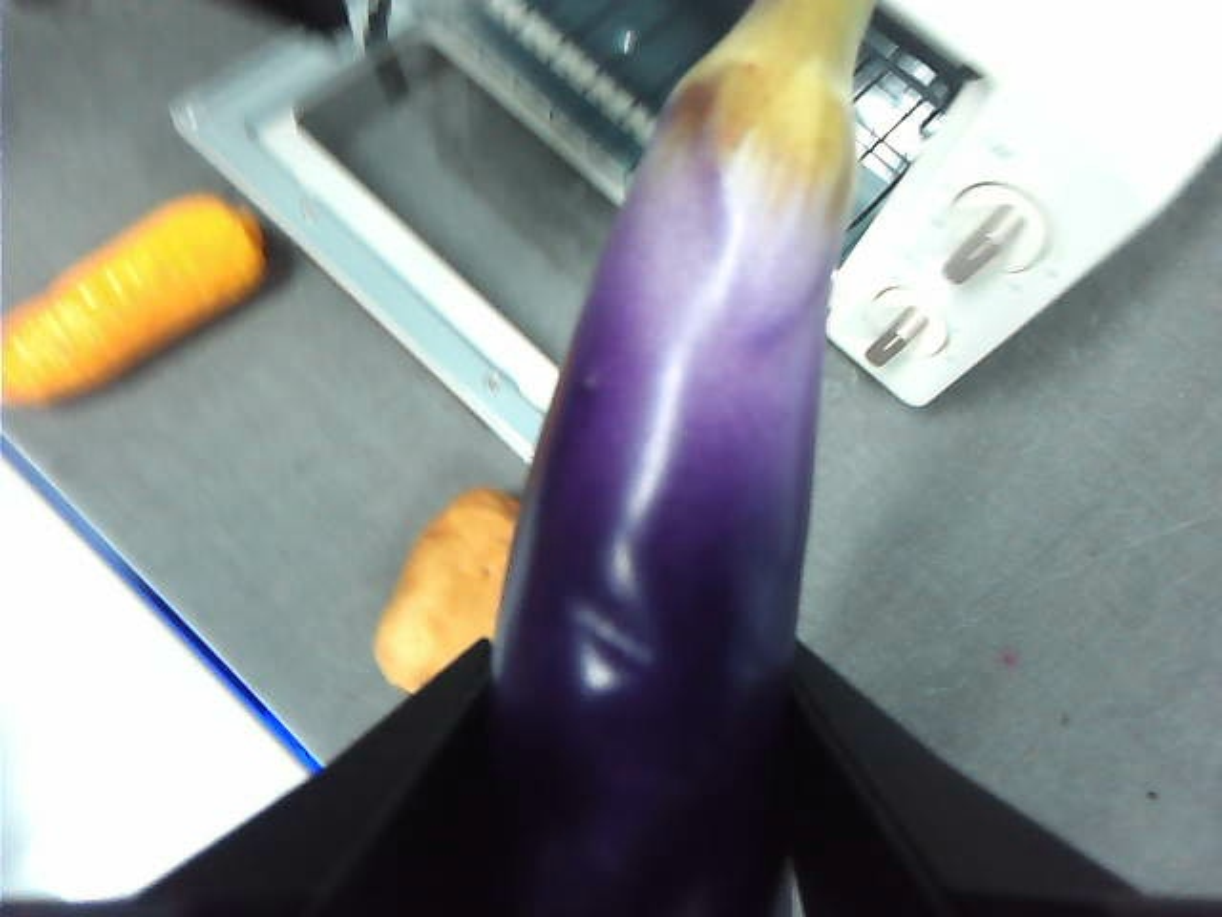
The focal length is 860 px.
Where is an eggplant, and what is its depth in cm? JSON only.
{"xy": [688, 440], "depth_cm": 9.1}
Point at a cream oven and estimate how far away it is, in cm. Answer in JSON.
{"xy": [1070, 115], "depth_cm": 26.6}
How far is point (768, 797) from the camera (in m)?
0.10
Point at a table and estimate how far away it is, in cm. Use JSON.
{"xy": [1032, 575], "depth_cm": 43.9}
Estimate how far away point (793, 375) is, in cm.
9.6
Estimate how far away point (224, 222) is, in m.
0.40
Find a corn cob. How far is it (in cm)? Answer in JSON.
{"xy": [134, 295], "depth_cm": 38.1}
